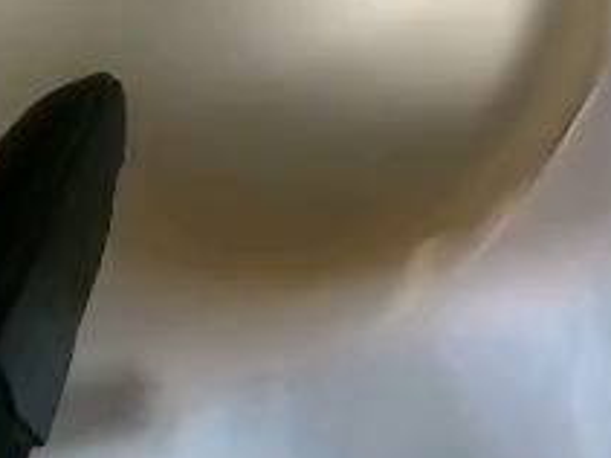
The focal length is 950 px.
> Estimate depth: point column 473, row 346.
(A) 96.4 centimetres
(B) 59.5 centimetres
B
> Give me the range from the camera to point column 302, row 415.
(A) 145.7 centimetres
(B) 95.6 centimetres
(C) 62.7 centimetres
C
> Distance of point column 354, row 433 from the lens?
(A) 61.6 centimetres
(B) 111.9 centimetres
A
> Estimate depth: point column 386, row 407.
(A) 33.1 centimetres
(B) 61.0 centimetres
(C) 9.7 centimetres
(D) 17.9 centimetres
B
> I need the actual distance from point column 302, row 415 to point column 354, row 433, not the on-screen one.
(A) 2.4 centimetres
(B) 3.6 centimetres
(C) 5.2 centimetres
B
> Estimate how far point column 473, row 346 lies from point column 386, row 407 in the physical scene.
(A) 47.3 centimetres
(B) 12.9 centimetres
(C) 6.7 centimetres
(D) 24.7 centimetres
C
